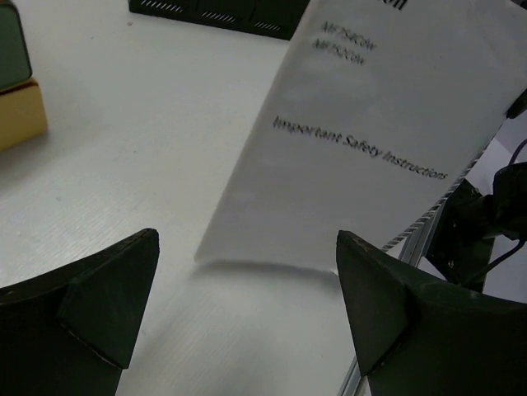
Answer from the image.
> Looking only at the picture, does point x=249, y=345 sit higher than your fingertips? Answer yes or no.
No
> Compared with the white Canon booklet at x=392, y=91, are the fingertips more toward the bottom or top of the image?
Bottom
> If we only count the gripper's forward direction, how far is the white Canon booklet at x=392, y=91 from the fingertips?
7.5cm
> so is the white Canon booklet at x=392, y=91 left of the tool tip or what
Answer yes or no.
No
